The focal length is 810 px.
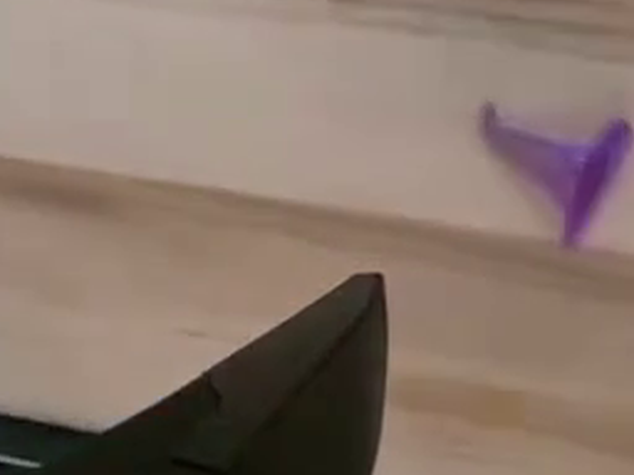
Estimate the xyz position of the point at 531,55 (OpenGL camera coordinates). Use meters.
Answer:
(0.030, 0.026, -0.110)

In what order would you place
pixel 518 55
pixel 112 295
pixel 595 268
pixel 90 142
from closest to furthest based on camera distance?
pixel 518 55 → pixel 595 268 → pixel 90 142 → pixel 112 295

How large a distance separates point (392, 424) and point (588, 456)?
1.75 inches

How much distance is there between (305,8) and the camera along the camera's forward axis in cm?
11.8

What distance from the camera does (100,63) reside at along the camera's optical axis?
5.54 inches

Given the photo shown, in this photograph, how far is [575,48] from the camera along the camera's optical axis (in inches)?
4.18

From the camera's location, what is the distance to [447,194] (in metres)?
0.133

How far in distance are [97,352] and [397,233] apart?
0.092 meters

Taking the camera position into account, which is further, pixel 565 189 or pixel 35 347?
pixel 35 347

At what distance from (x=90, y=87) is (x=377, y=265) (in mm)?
58

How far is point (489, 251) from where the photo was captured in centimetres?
13.9

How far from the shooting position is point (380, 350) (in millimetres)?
97

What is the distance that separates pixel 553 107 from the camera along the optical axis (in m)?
0.114

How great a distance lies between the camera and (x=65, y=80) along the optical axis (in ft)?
0.480

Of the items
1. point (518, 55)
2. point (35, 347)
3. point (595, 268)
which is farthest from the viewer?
point (35, 347)

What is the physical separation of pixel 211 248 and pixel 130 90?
36 mm

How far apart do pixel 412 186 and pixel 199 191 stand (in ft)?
0.135

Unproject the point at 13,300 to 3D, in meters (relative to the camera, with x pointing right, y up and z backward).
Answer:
(-0.066, -0.013, -0.201)

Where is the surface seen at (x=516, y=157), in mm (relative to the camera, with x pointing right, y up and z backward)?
(31, 13, -123)

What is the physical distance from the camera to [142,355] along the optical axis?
0.656 ft

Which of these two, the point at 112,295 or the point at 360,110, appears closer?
the point at 360,110

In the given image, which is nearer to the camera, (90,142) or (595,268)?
(595,268)
